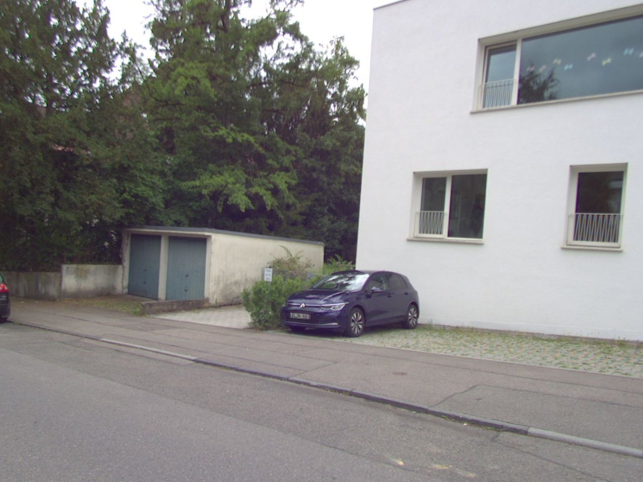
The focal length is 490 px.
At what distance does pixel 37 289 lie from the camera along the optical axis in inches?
694

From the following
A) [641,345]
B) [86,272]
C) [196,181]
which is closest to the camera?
[641,345]

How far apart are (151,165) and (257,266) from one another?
5884 millimetres

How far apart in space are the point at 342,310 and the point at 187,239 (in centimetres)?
843

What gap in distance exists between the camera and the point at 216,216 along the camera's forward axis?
77.4ft

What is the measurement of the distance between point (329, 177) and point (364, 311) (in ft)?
53.2

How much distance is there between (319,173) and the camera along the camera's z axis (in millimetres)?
24775

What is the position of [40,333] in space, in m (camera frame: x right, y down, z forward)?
(-6.22, 1.98, 10.22)

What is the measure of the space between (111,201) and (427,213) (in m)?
10.1

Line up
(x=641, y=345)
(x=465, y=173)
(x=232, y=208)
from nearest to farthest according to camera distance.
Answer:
(x=641, y=345), (x=465, y=173), (x=232, y=208)

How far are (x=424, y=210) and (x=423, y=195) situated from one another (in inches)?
17.2

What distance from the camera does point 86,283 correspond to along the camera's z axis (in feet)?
57.5

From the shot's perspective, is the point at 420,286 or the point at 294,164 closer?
the point at 420,286

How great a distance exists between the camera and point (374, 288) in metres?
10.9

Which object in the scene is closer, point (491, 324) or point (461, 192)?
point (491, 324)

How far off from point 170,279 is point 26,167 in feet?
22.6

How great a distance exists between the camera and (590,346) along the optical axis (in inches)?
399

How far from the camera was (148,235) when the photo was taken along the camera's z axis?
18035 millimetres

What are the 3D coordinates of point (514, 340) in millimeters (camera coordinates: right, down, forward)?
(4014, 2049, 10631)

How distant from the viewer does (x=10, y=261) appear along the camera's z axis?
19236mm

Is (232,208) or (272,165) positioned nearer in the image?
(232,208)

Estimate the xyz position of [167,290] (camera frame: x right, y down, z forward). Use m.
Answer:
(-5.56, 1.72, 17.15)

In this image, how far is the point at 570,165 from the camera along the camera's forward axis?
1204cm
